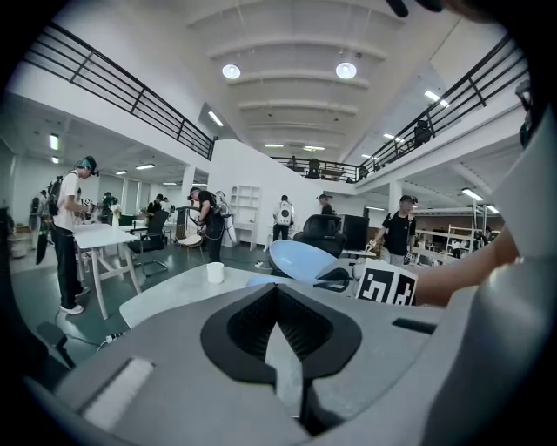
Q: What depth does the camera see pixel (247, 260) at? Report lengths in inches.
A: around 114.1 in
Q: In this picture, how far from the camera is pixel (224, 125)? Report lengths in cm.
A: around 467.3 cm
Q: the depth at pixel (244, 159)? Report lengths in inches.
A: around 157.0 in
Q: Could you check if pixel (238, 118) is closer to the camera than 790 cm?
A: yep
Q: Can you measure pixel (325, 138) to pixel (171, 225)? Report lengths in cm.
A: around 778.9 cm
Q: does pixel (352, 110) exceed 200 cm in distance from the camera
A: yep
